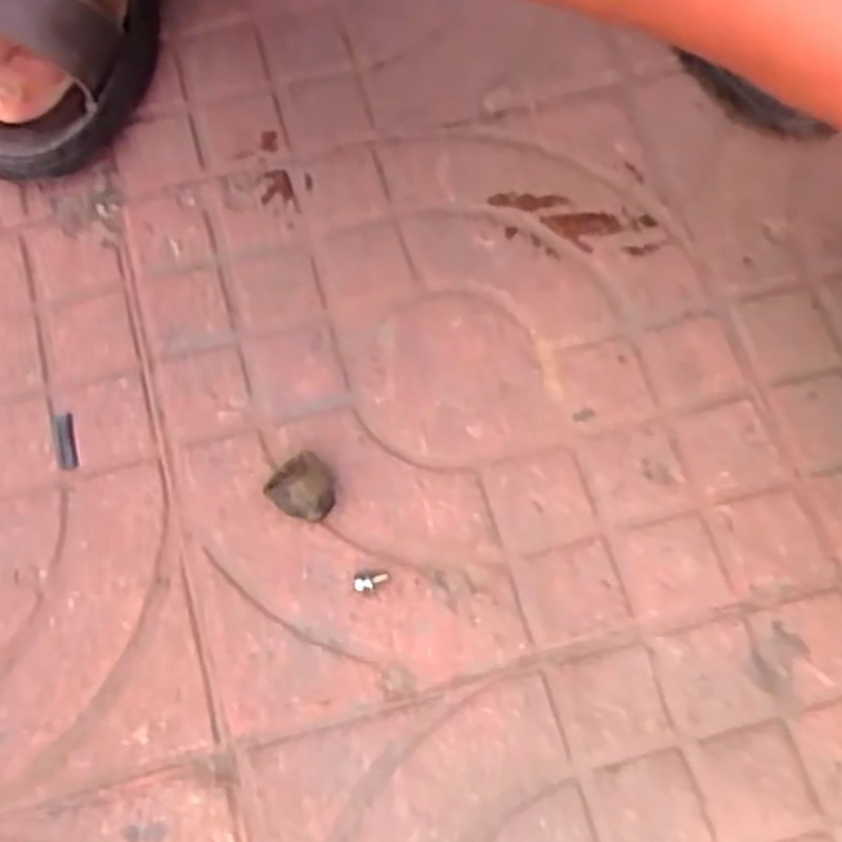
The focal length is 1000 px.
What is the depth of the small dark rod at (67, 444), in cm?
50.6
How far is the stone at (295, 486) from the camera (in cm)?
47.8
